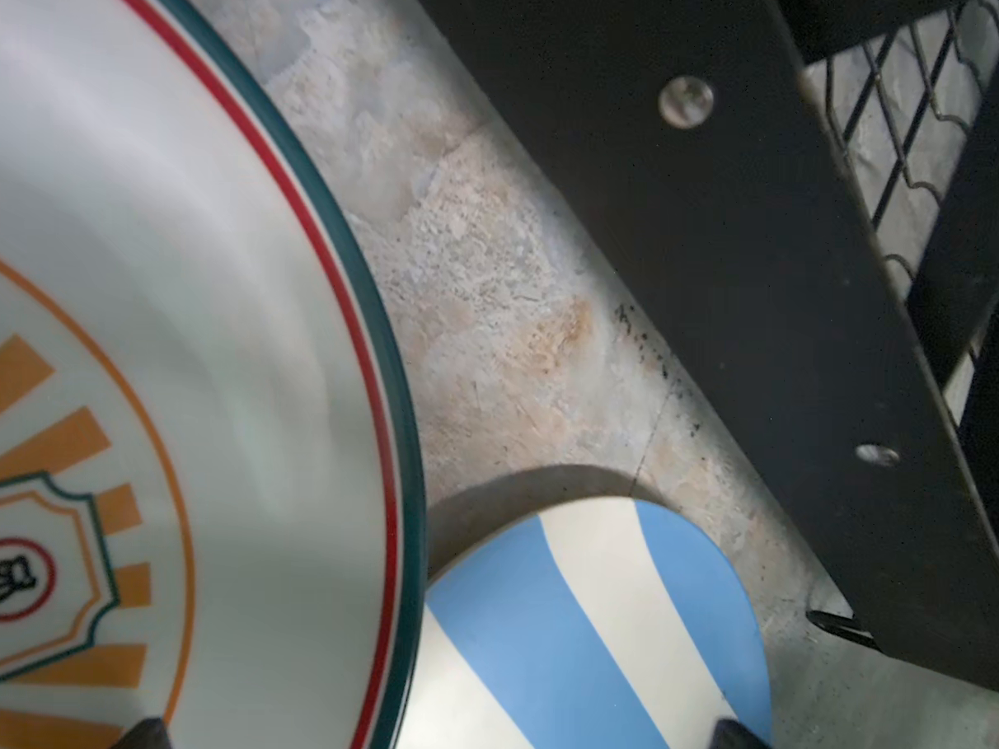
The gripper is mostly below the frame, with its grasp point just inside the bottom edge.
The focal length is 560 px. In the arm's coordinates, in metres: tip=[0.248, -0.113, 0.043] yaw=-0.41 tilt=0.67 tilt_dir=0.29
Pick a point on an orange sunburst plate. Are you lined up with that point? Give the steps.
Orange sunburst plate: pixel (1, 397)
Where the gripper would land if it went straight down: (390, 702)
Error right in the picture ~ -0.060 m
Error up in the picture ~ 0.055 m
Picture right, in the arm's axes = (cos(yaw), sin(yaw)) = (cos(-0.41), sin(-0.41)) = (0.917, -0.399)
Picture up, in the arm's axes = (-sin(yaw), cos(yaw)) = (0.399, 0.917)
Move = error right * picture right + error up * picture up = -0.060 * (0.917, -0.399) + 0.055 * (0.399, 0.917) = (-0.033, 0.074) m
Target = tip + move = (0.248, -0.113) + (-0.033, 0.074) = (0.215, -0.039) m
Distance to move = sqrt((-0.033)**2 + 0.074**2) = 0.081 m
Lined up (within 0.02 m)? 0.081 >= 0.02, so no
